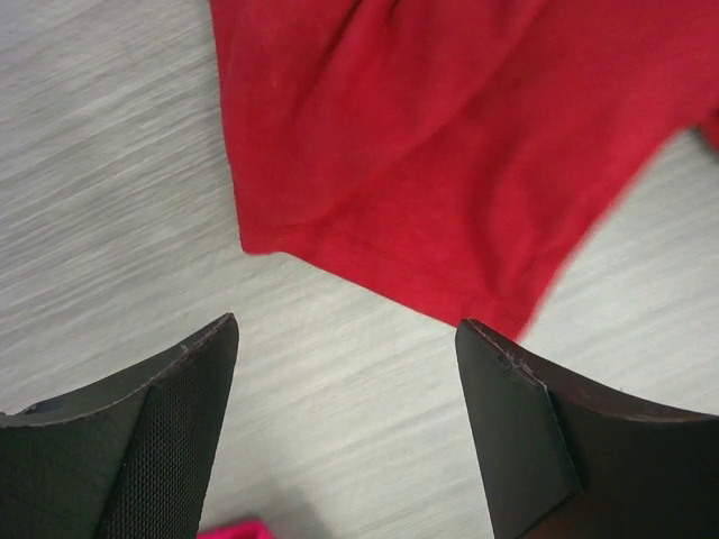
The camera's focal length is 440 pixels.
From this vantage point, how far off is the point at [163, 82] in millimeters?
Estimated at 227 mm.
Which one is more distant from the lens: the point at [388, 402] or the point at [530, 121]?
That's the point at [388, 402].
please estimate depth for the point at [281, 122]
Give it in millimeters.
It's roughly 229 mm from the lens.
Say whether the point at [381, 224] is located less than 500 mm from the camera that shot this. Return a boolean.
True
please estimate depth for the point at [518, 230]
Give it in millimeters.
The point at [518, 230] sits about 258 mm away.
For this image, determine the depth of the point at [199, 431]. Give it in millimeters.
I'd estimate 111 mm.
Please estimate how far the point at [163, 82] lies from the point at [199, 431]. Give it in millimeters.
Roughly 191 mm.
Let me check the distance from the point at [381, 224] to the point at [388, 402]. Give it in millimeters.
I get 115 mm.
